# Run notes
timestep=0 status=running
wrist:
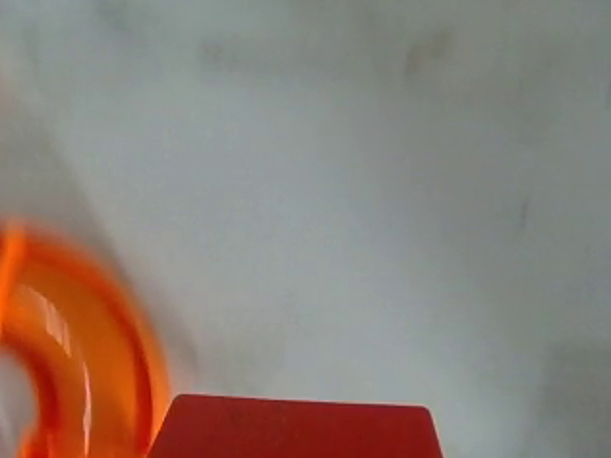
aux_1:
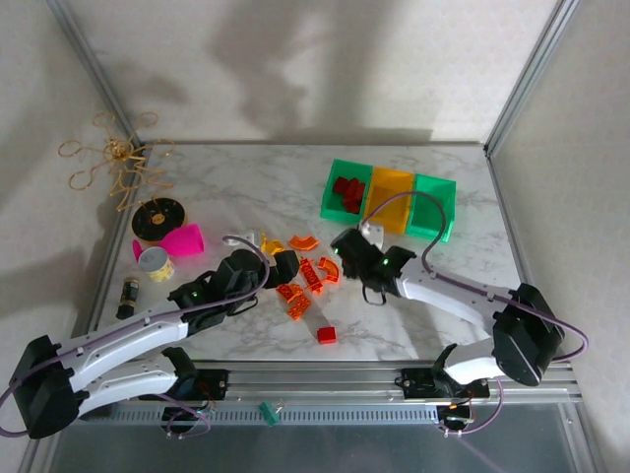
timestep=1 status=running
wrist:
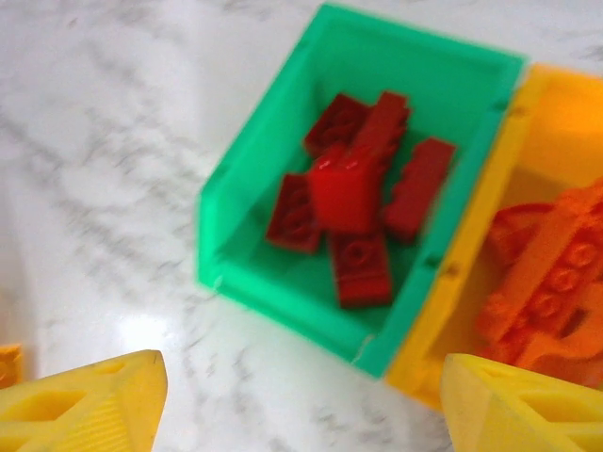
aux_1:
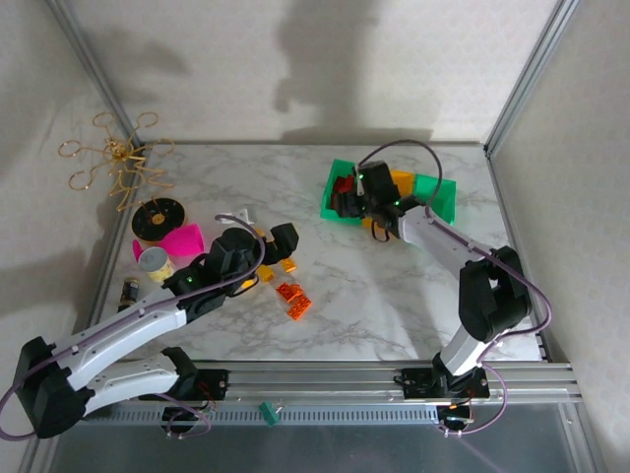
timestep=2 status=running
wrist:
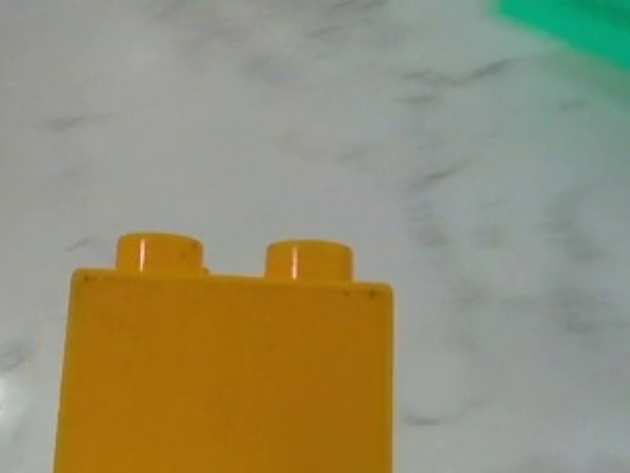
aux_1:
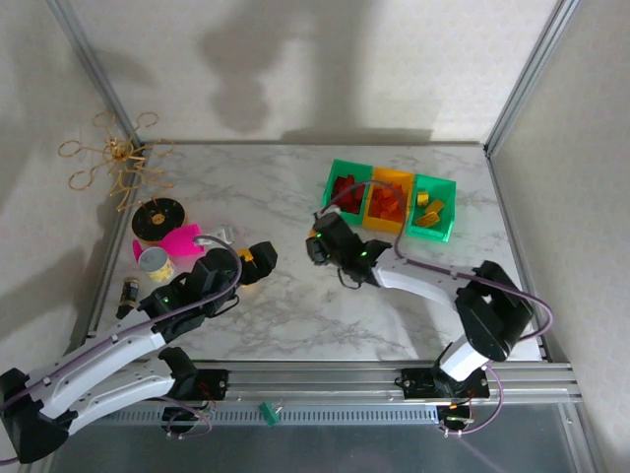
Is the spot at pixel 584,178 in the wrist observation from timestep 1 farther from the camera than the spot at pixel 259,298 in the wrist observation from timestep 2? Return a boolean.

true

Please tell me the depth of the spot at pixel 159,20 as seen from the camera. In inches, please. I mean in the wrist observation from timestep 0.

approx. 8.5 in

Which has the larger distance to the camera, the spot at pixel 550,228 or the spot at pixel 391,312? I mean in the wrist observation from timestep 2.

the spot at pixel 550,228

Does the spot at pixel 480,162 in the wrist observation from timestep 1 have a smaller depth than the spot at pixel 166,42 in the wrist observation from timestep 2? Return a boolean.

true

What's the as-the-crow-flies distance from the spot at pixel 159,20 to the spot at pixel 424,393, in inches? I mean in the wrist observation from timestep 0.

approx. 4.9 in

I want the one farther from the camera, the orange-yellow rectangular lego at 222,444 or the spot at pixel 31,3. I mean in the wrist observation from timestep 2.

the spot at pixel 31,3

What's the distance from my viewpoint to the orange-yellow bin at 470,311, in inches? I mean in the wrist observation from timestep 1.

approx. 8.8 in

